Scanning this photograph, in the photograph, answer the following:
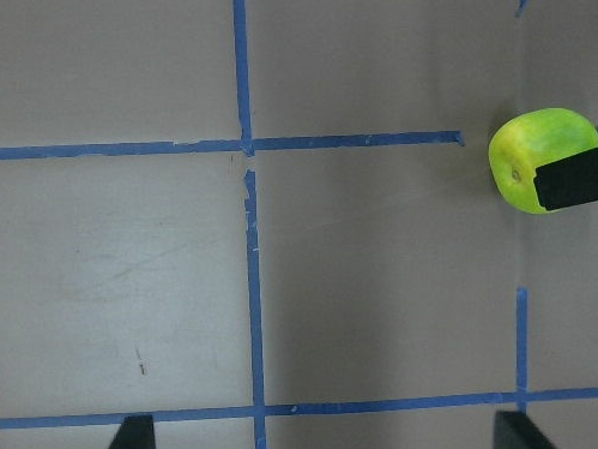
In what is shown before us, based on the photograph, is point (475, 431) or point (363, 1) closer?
point (363, 1)

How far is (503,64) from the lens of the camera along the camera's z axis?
48.0cm

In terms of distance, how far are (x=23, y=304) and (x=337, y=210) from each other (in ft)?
0.935

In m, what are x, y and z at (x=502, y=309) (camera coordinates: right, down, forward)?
(0.183, 0.076, 0.505)

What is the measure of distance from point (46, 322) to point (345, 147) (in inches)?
11.90

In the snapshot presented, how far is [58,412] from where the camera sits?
487 mm

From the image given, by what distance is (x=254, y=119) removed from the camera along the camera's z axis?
471 millimetres

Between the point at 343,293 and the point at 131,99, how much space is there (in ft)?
0.812

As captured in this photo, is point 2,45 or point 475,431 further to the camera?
point 475,431

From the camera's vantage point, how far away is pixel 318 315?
49.4 centimetres

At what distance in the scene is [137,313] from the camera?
48.2 cm

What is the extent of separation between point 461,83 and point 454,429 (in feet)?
1.018

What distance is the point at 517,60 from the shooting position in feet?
1.577

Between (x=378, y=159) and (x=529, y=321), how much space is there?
202 mm

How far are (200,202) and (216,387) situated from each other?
166 millimetres

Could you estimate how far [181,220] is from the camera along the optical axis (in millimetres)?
476

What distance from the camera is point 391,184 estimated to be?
19.09 inches

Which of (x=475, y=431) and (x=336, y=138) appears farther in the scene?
(x=475, y=431)

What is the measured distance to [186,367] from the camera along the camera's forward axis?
1.610ft

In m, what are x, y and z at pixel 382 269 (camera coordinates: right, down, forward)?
(0.074, 0.040, 0.493)

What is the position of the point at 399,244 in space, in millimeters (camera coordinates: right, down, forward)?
(88, 17, 491)
